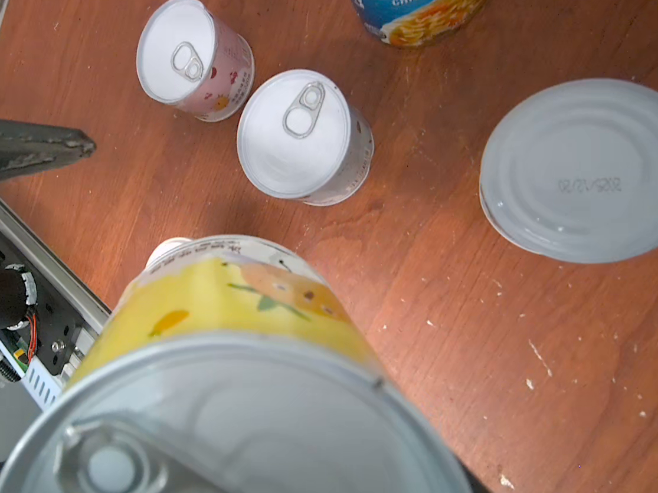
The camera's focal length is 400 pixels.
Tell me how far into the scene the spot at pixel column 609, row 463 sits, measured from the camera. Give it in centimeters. The spot at pixel column 609, row 463 lies at roughly 26.4 centimeters from the camera.
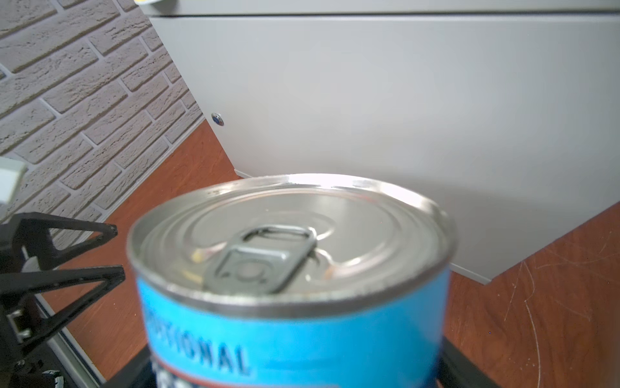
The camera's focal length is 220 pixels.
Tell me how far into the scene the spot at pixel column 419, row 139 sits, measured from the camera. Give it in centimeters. The spot at pixel column 419, row 139 lies at roughly 21.9 centimeters from the camera.
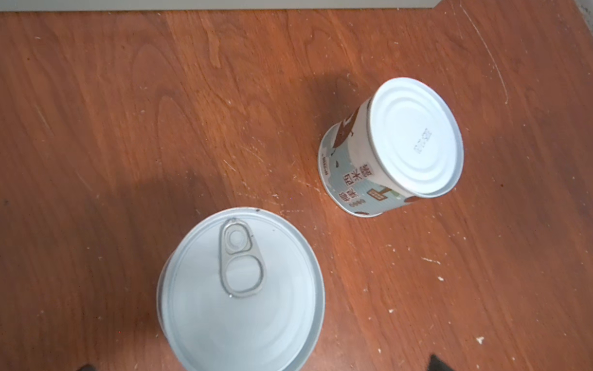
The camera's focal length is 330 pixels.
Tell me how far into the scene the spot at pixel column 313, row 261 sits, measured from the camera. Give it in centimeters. The spot at pixel column 313, row 261 lies at roughly 16.3 centimeters from the camera.
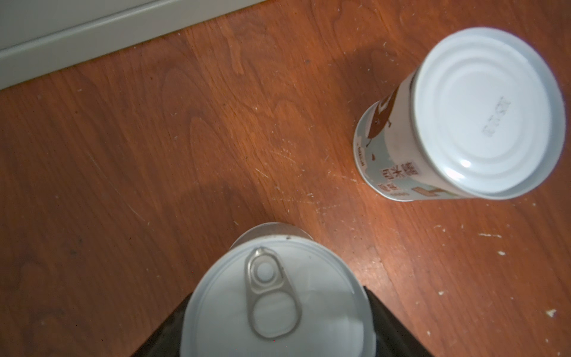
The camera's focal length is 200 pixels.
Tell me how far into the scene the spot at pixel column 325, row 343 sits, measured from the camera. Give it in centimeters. The spot at pixel column 325, row 343 lies at roughly 8.0 centimeters from the camera.
